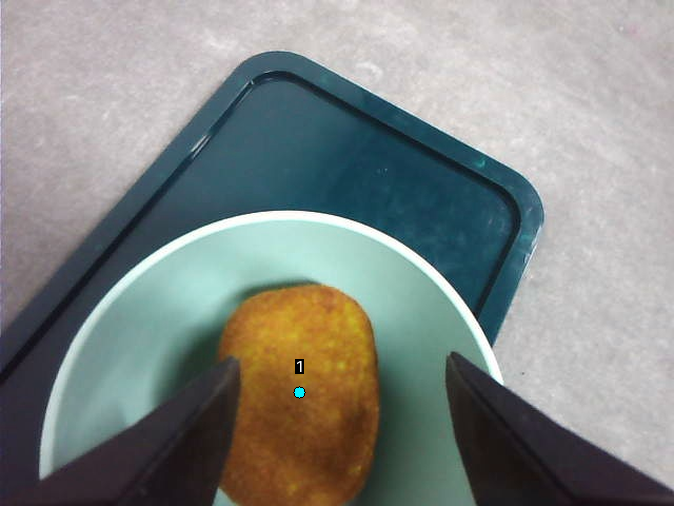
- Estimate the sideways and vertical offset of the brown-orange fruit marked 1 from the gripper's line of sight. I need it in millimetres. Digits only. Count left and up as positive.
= [+14, -15]
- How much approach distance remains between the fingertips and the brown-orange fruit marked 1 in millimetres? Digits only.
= 11
